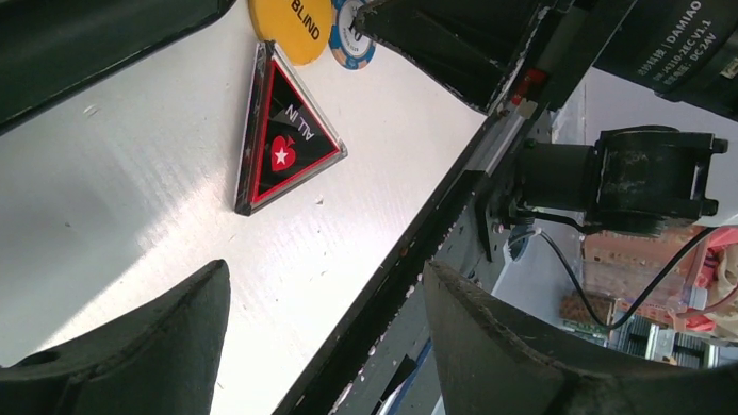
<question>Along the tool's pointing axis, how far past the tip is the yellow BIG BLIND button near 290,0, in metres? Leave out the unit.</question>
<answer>0.109</answer>
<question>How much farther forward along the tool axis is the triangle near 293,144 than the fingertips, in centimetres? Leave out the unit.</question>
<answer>6.8</answer>
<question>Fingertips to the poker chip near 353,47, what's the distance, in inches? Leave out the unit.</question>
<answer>5.2</answer>
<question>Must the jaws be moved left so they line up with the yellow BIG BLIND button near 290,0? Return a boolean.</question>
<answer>True</answer>
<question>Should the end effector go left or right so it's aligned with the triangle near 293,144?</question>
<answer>left</answer>
